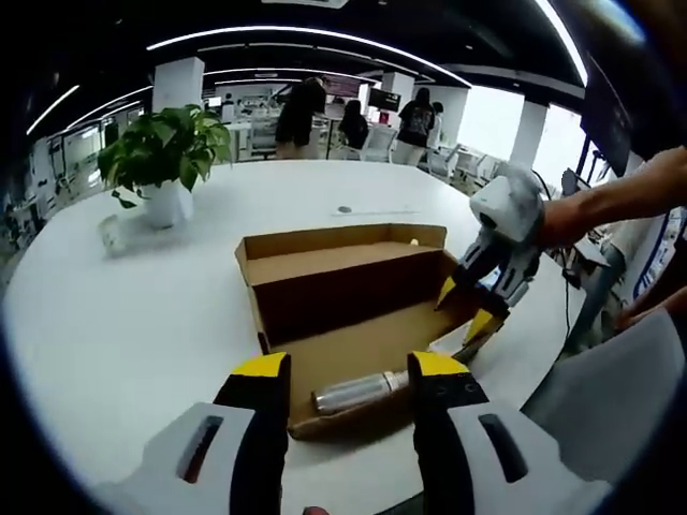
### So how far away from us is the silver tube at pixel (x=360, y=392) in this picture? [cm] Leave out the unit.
20.5

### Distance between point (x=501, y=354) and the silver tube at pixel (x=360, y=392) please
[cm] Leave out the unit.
25.3

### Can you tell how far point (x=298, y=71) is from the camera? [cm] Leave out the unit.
484.0

